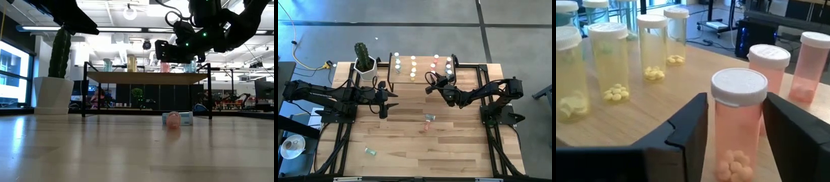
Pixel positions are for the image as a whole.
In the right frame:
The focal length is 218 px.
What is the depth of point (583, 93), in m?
0.154
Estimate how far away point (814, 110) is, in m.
0.195
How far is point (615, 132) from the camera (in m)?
0.146
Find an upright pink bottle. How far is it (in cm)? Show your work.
Pixel: (738, 124)
Opposite edges: (715, 125), (760, 125)
Span in pixels = 760 - 715 = 45 px
Actual span: about 2.2 cm
Depth = focal length * actual span / span in pixels = 218 * 2.2 / 45 = 10.7 cm
